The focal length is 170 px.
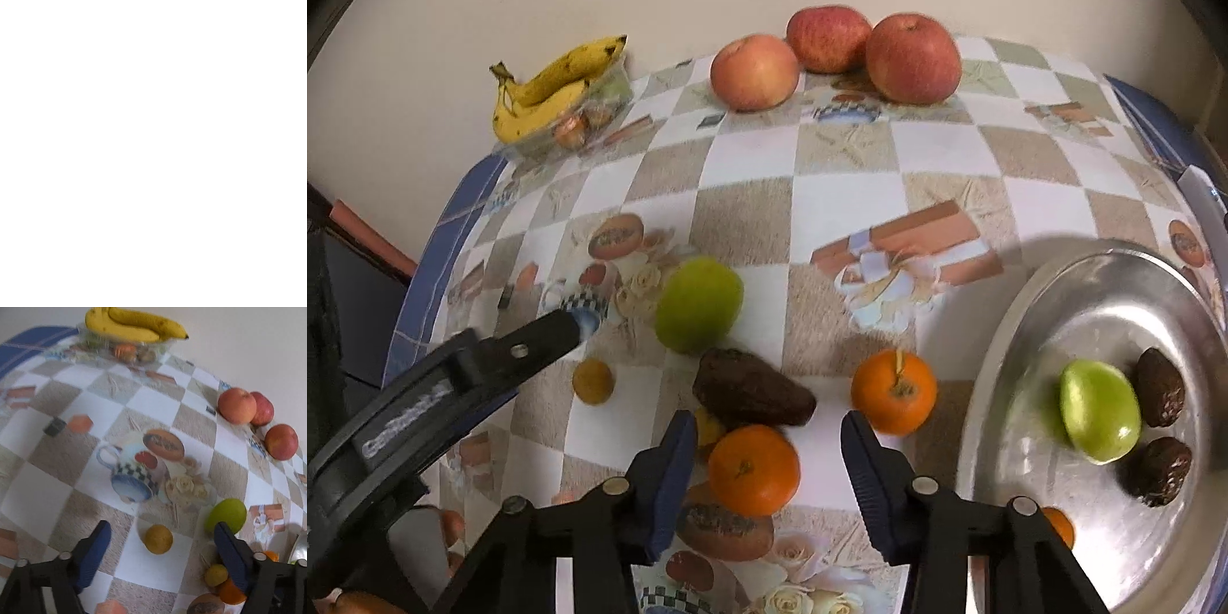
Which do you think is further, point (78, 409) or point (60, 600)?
point (78, 409)

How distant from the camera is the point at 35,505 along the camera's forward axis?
0.12 meters

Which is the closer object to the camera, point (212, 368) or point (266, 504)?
point (266, 504)

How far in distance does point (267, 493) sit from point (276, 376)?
0.980 feet

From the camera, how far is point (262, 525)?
19.0cm

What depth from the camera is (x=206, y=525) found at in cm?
16.3

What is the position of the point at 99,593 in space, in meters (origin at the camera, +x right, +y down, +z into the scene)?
(-0.049, 0.114, 0.104)

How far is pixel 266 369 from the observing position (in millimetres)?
284

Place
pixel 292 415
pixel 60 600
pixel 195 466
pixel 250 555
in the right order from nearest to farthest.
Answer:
pixel 60 600 < pixel 250 555 < pixel 195 466 < pixel 292 415

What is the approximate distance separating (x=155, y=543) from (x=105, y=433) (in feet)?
0.42

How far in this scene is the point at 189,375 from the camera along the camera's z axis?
1.045 ft

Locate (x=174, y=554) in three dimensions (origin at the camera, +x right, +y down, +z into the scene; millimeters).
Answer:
(20, 92, 143)

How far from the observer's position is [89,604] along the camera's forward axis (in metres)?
0.10

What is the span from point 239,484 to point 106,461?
17.6 centimetres

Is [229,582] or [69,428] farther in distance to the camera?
[69,428]

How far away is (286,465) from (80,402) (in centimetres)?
42.3

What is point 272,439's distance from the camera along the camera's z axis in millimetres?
266

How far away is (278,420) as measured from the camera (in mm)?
365

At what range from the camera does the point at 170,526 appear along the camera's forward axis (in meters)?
0.16

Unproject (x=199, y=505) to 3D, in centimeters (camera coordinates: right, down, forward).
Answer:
(5.2, 5.0, 17.7)

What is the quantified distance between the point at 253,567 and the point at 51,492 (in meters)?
0.17

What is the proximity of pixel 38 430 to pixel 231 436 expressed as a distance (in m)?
0.28

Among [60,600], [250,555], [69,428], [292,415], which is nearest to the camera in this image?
[60,600]
